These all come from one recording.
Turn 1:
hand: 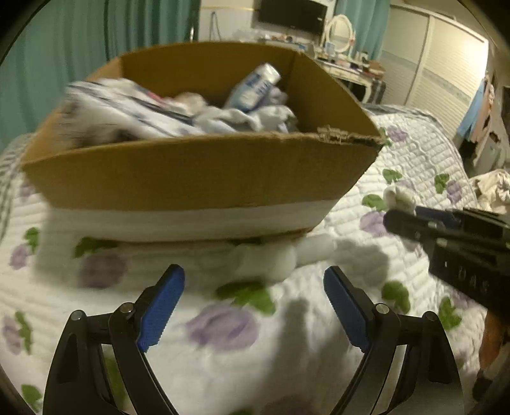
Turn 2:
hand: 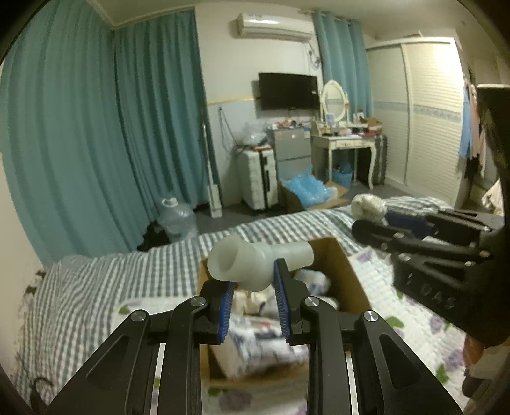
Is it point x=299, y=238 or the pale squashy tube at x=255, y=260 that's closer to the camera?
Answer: The pale squashy tube at x=255, y=260.
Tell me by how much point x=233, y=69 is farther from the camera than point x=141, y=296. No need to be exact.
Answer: 129 cm.
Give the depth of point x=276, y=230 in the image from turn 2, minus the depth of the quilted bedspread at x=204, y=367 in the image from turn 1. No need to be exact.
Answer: 40 cm.
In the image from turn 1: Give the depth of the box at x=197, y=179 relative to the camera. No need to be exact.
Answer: 8 cm.
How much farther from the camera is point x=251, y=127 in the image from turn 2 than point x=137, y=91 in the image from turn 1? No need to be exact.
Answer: 168 cm.
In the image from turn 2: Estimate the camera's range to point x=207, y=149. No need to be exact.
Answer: 196 cm.
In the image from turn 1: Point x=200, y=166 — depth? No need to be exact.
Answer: 8 cm.
